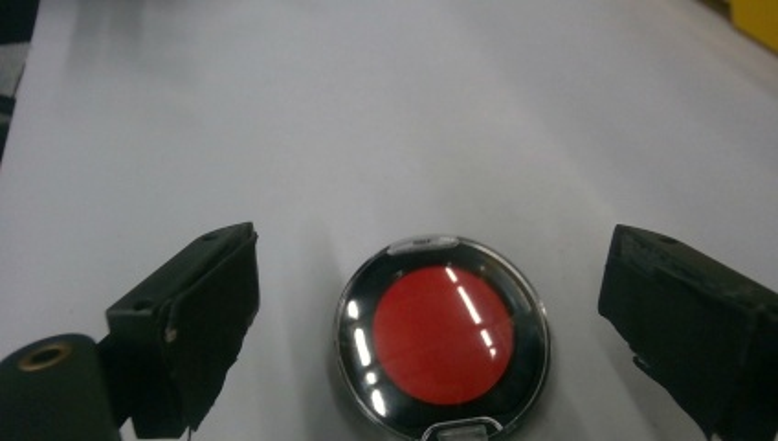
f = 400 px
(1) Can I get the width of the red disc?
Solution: Something like 0.039 m.
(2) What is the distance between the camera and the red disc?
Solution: It's 0.115 m away.
